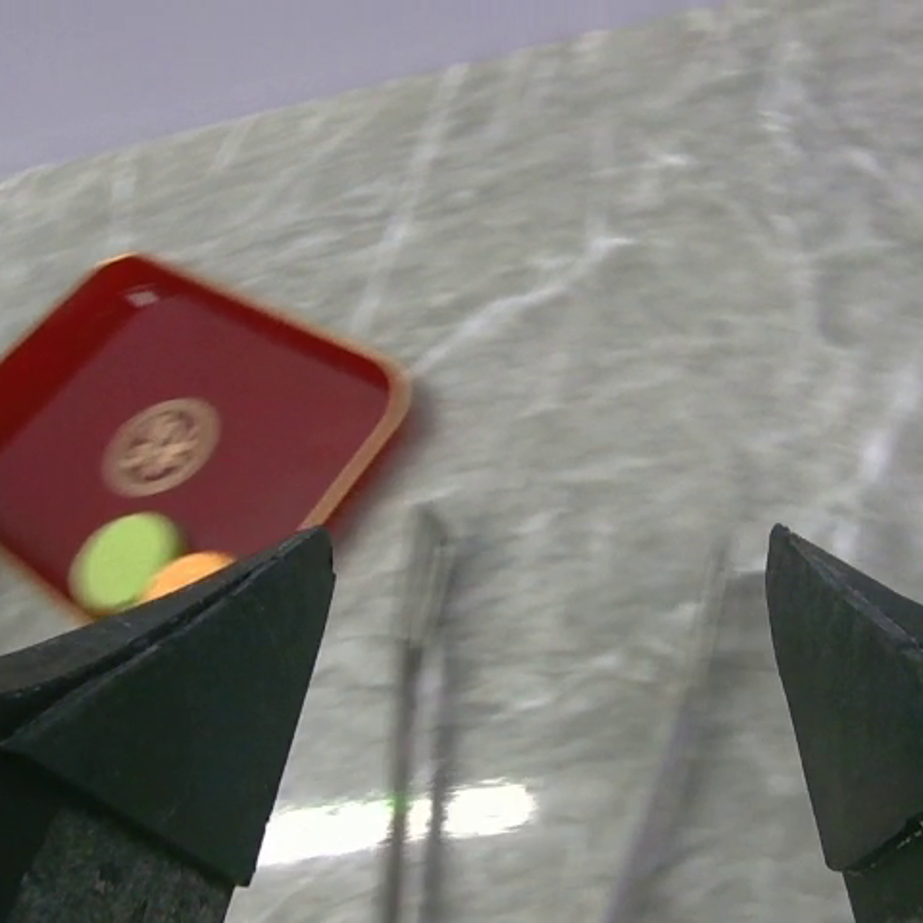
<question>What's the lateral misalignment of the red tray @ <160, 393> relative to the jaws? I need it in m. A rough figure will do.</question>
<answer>0.21 metres to the left, roughly.</answer>
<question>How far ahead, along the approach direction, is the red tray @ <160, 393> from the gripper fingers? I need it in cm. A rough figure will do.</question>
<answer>About 20 centimetres along the axis.</answer>
